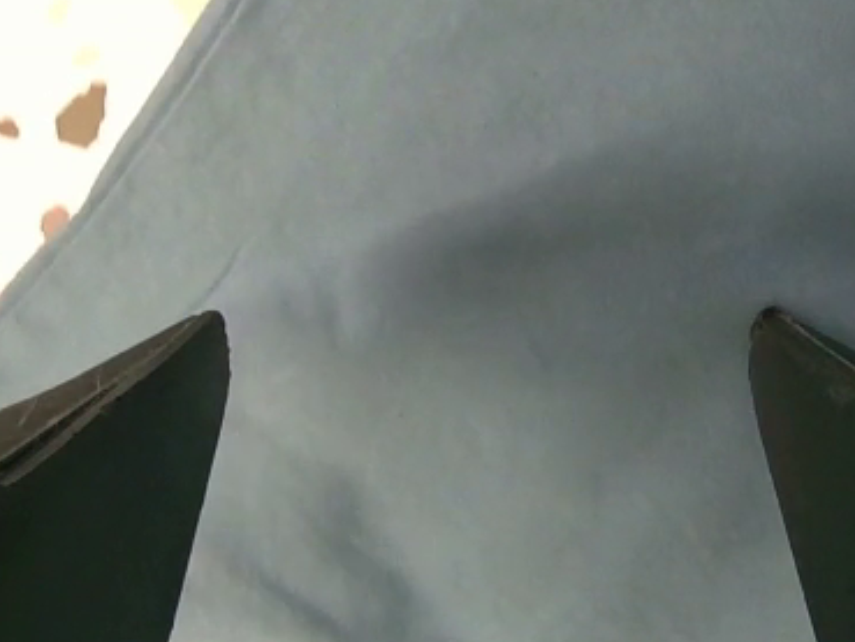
From the end effector fingertips to the cloth at (828,17) it is 0.072 metres.
